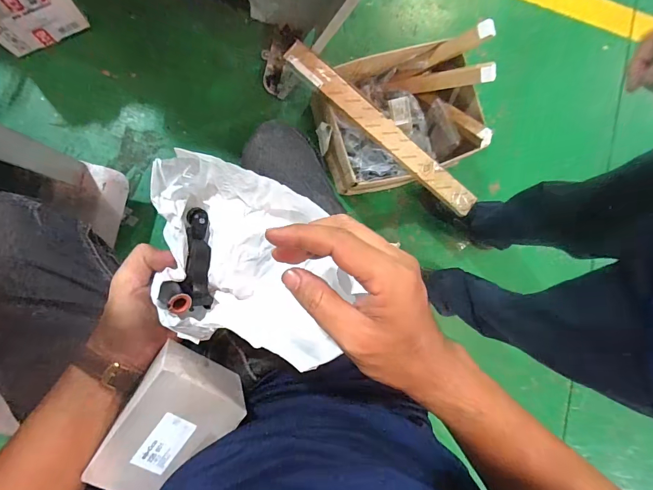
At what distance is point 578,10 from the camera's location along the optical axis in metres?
1.184

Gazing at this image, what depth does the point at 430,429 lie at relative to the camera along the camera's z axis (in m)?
0.315

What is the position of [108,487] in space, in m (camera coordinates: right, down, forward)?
(-0.183, 0.203, 0.311)

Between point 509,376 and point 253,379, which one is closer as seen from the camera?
point 253,379

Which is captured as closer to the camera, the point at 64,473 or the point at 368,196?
the point at 64,473

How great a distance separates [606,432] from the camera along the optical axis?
1.299 meters

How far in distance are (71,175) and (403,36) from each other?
42.41 inches

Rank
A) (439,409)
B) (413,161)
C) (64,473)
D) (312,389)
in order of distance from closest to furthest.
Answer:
(439,409), (64,473), (312,389), (413,161)

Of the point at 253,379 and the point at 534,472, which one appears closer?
the point at 534,472

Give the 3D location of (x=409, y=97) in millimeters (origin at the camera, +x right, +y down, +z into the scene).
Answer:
(219, -390, 983)

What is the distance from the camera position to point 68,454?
0.296 metres

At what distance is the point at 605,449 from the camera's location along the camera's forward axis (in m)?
1.291

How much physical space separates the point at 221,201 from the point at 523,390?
1.215 metres

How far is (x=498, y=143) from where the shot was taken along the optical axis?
1.285 m

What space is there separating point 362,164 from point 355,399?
704mm

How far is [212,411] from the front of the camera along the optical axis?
0.328 m

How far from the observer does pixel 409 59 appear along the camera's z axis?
3.351 feet

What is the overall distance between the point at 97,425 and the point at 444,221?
106.2cm

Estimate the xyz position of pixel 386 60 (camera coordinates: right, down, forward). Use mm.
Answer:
(167, -514, 1033)

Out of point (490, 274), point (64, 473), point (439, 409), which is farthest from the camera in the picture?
point (490, 274)

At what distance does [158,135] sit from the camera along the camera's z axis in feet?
3.481

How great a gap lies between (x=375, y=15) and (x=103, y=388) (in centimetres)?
129.7

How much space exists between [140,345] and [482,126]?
0.993m
